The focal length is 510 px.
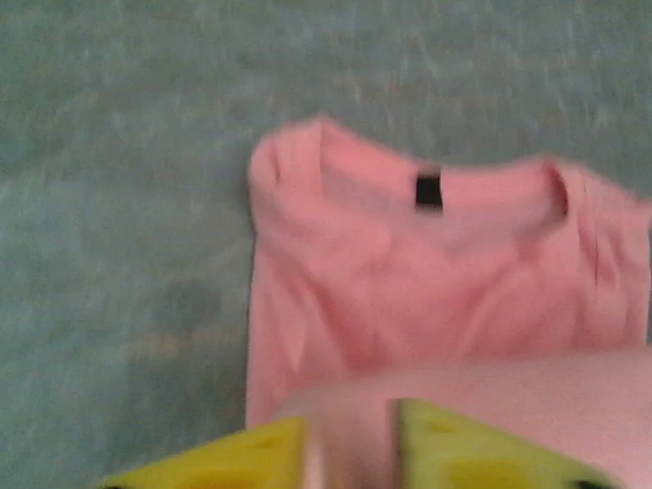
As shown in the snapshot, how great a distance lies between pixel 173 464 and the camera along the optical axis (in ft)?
0.24

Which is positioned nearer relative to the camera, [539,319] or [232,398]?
[232,398]

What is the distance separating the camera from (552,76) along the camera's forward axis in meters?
0.31

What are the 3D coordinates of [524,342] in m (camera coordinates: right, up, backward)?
(0.110, -0.054, -0.274)

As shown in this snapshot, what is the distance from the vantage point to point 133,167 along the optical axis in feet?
0.78

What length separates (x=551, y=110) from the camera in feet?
1.00

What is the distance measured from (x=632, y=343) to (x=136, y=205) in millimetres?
284

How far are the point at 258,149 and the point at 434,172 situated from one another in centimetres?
9.7

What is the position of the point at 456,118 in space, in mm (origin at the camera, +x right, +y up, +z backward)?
(75, 72, -285)

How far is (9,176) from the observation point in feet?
0.73

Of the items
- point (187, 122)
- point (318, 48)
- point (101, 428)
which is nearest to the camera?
point (101, 428)

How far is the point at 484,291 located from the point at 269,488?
22.7cm

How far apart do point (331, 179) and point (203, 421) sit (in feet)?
0.43

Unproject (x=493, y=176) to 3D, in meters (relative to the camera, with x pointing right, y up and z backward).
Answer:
(0.096, 0.039, -0.285)

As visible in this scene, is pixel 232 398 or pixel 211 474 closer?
pixel 211 474

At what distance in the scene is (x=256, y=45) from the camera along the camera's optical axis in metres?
0.26

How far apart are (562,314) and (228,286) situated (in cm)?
18.8

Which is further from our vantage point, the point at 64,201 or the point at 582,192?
the point at 582,192

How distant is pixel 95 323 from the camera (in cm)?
22.5

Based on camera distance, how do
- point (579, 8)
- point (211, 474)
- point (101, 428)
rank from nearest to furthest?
point (211, 474) → point (101, 428) → point (579, 8)

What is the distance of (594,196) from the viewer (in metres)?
0.30

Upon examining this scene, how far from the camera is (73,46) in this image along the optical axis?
235 millimetres

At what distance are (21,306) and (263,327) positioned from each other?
104 mm
